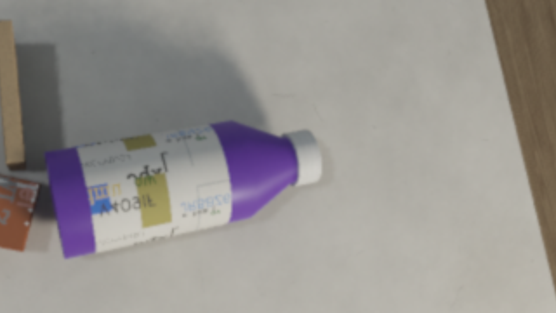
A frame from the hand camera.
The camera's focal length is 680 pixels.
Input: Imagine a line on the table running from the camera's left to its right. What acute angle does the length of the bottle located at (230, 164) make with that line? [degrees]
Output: Approx. 13 deg.
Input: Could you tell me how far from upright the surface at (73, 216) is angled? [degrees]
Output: Approx. 73 deg.
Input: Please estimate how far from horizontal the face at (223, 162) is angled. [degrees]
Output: Approx. 8 deg.
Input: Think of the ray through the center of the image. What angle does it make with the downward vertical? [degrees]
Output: Approx. 20 deg.
